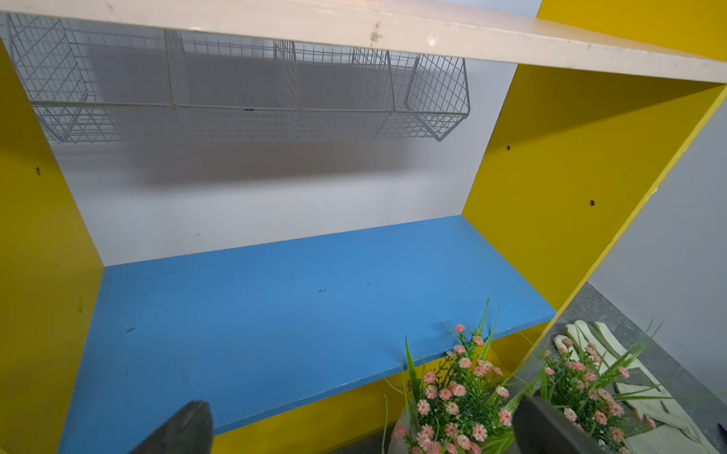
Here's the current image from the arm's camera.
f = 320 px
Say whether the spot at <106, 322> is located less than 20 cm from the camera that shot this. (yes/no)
No

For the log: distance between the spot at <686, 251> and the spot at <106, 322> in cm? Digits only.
82.9

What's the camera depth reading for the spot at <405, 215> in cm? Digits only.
73.0

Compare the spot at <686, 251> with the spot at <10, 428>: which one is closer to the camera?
spot at <10, 428>

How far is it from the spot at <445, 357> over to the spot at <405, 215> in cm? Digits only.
43.0

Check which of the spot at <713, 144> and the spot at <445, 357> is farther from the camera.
spot at <713, 144>

